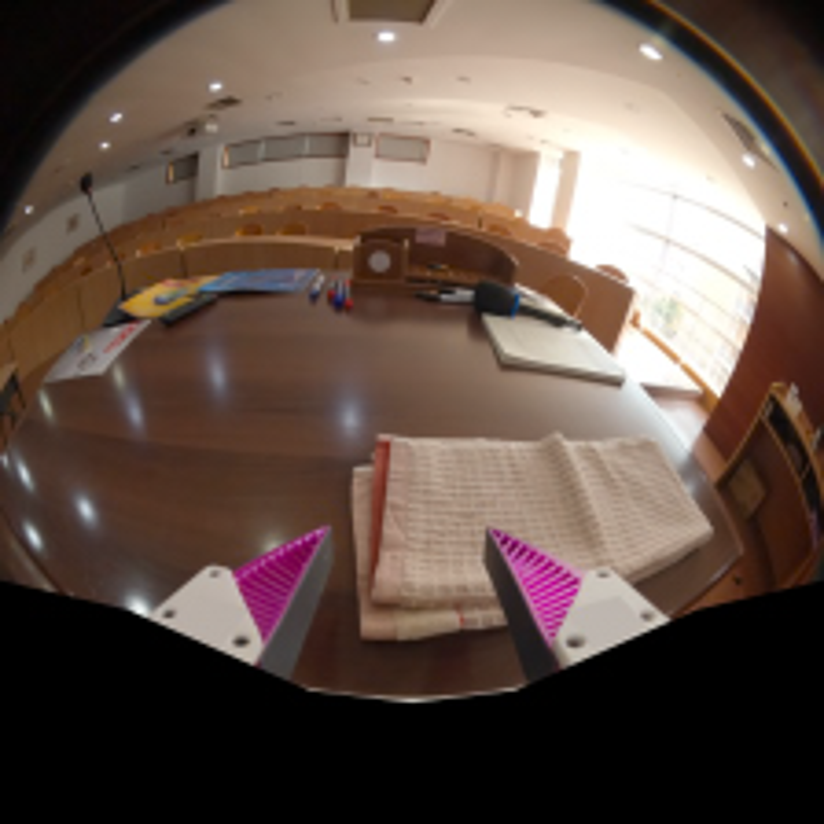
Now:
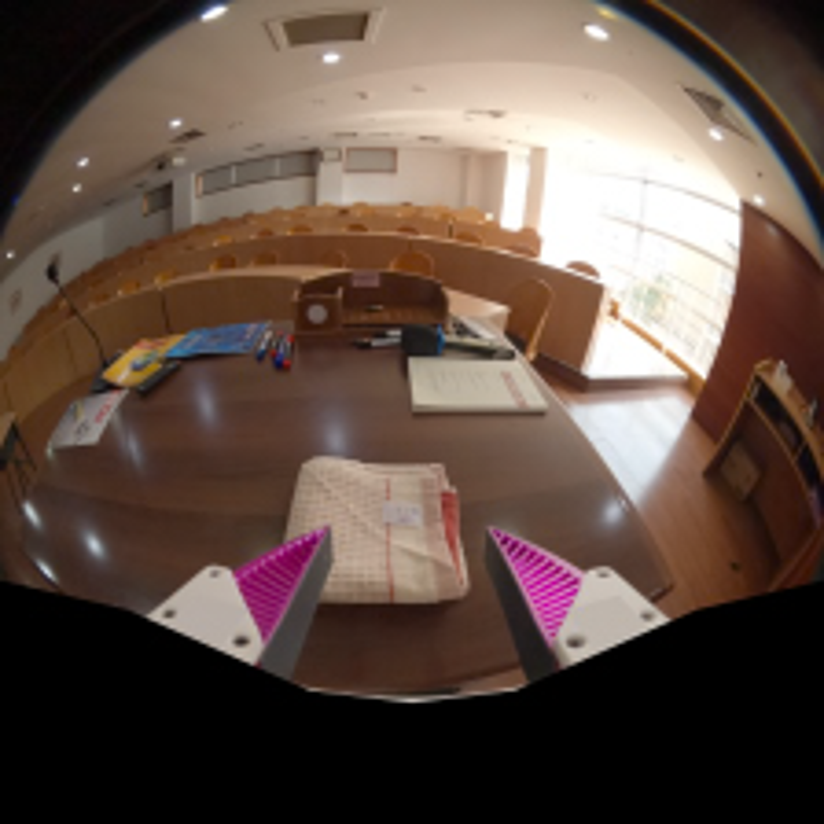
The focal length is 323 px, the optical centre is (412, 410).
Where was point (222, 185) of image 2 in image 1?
[248, 160]
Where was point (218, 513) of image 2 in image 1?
[272, 453]
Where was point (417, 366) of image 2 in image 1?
[495, 321]
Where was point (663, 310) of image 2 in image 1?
[682, 324]
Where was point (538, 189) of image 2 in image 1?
[569, 192]
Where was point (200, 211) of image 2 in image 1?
[224, 184]
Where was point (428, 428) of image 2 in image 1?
[521, 381]
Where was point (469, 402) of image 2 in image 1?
[555, 362]
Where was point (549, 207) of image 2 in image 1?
[578, 211]
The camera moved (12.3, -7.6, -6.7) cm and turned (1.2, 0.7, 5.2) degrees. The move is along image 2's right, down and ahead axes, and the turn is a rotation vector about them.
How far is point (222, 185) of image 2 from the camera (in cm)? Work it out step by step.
In image 1: (248, 160)
Lens distortion: too large to triangulate
Estimated depth: about 483.2 cm
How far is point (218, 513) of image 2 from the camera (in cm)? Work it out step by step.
In image 1: (272, 453)
Lens distortion: too large to triangulate
Estimated depth: about 35.6 cm
